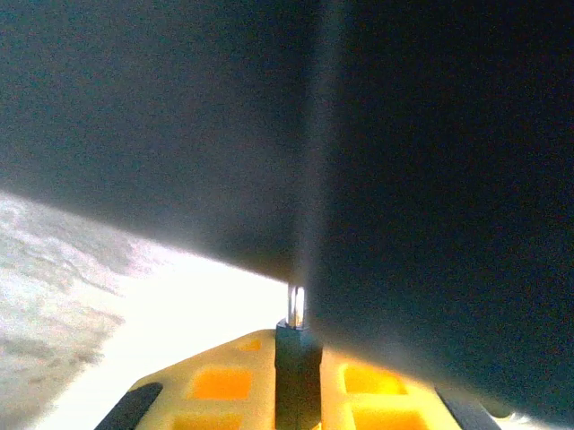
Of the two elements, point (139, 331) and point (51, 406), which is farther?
point (139, 331)

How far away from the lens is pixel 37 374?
72mm

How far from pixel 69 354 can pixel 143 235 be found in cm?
3.2

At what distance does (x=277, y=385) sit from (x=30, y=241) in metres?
0.054

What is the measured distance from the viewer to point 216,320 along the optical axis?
148 millimetres

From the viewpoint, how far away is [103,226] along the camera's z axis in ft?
0.263

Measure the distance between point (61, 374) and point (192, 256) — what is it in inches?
1.95

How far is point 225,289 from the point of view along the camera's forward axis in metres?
0.150

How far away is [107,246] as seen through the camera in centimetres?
8.2

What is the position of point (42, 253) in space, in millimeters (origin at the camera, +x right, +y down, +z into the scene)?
(-48, 7, 67)

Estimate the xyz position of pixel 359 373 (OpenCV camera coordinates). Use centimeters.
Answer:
(1.4, 3.2, 7.1)

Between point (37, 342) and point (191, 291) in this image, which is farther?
point (191, 291)

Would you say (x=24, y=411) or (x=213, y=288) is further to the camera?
(x=213, y=288)

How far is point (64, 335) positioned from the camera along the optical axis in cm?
7.7

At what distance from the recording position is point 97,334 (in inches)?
3.38

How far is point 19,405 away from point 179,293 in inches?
2.02

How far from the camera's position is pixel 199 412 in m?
0.058
